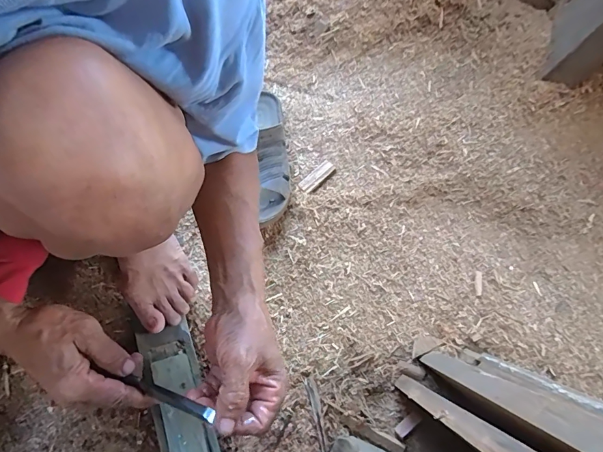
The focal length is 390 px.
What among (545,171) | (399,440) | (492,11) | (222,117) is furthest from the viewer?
(492,11)

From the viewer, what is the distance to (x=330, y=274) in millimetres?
668

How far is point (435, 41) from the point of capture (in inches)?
33.24

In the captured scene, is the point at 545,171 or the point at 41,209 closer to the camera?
the point at 41,209

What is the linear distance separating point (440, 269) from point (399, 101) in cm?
34.1

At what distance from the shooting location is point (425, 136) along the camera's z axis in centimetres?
76.9

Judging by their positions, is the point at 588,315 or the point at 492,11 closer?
the point at 588,315

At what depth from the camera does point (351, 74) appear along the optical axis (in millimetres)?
846

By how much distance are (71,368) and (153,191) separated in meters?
0.211

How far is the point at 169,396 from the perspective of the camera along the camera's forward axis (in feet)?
1.091

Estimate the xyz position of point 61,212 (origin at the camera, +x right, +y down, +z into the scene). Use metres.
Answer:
(-0.130, -0.007, 0.202)

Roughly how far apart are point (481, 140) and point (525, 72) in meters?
0.142

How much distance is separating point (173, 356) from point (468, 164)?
0.598 metres

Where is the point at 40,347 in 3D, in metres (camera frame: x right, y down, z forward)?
(-0.232, 0.108, 0.316)

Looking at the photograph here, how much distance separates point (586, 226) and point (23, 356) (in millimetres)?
865

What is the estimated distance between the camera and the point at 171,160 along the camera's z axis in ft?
0.779

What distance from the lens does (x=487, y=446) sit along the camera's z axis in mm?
304

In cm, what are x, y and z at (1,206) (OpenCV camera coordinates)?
(-17.1, -1.1, 21.0)

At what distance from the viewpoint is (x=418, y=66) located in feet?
2.790

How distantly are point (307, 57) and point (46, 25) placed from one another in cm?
68.1

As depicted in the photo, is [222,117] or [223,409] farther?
[222,117]

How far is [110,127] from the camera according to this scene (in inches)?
8.04

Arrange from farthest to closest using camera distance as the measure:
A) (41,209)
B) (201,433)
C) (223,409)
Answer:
1. (201,433)
2. (223,409)
3. (41,209)
